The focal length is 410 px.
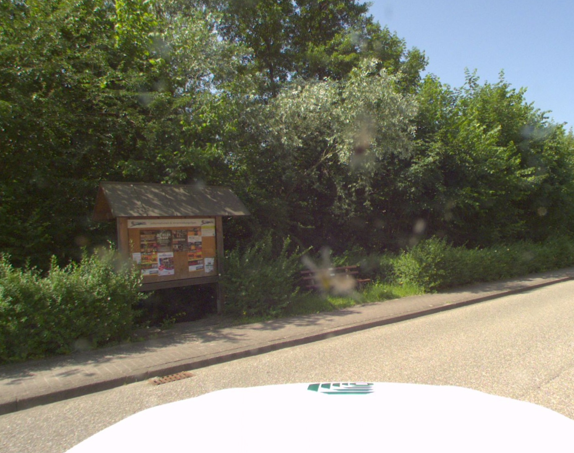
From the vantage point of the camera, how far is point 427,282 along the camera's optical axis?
35.9 feet

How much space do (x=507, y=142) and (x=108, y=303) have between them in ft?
52.9

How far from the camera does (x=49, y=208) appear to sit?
786cm

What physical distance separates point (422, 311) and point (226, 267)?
4257 mm

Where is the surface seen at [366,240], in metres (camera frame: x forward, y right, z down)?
(14.45, 2.95, 0.51)

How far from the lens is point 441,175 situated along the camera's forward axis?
42.3 feet

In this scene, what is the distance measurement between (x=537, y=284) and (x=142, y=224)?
1185 centimetres

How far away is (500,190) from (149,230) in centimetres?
1310

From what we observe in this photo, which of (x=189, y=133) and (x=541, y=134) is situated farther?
(x=541, y=134)

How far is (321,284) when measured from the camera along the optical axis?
11748 mm

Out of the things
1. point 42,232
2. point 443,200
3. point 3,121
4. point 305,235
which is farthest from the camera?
point 305,235

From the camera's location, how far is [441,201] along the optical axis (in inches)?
547

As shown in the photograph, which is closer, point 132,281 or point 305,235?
point 132,281

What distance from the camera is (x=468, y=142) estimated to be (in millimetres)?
13361

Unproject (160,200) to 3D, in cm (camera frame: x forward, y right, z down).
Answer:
(776, -225, -46)

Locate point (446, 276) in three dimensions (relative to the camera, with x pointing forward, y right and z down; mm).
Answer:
(11204, 4619, 1418)

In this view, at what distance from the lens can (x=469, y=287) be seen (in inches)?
473

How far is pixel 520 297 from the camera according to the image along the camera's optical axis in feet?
33.9

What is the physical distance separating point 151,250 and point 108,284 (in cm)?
153

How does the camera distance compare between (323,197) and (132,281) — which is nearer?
(132,281)

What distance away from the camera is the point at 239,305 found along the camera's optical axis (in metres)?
8.26

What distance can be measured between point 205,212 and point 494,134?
441 inches

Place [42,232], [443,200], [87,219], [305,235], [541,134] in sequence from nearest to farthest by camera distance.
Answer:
1. [42,232]
2. [87,219]
3. [443,200]
4. [305,235]
5. [541,134]
